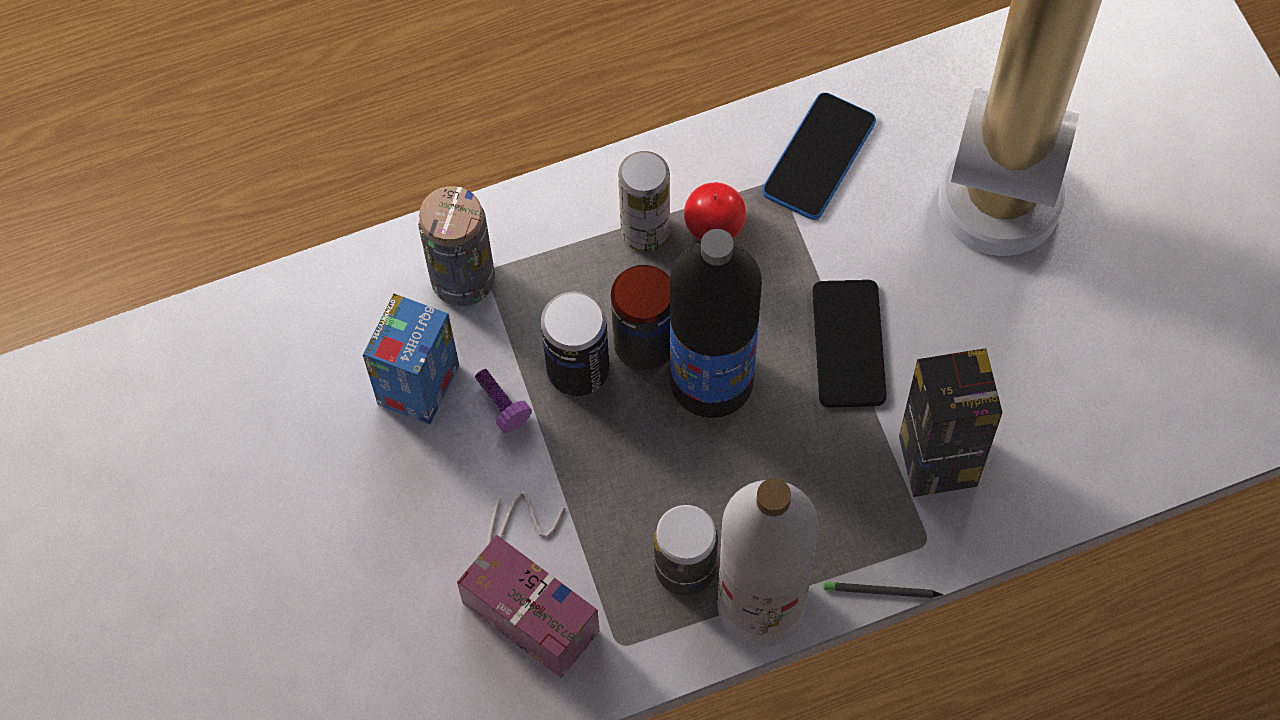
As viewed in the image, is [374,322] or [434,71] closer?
[374,322]

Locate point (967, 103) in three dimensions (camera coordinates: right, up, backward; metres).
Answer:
(0.363, 0.284, -2.496)

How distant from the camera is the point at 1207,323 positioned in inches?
93.77

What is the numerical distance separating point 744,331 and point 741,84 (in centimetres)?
127.2

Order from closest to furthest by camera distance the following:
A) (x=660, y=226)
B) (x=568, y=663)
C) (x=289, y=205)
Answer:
(x=568, y=663) → (x=660, y=226) → (x=289, y=205)

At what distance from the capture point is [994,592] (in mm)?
3053

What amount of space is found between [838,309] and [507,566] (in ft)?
1.514

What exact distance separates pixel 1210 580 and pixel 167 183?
159.8 centimetres

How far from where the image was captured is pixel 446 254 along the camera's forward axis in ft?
7.498

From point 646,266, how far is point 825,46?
1223 mm

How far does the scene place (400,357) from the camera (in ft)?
7.341

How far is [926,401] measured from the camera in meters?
2.143

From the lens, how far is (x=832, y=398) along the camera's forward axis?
7.687 ft

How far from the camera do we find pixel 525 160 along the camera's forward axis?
333.7 centimetres

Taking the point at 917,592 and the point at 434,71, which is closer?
the point at 917,592

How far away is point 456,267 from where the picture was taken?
231.1 centimetres

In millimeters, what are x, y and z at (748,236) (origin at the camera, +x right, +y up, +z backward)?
(117, 133, -2431)
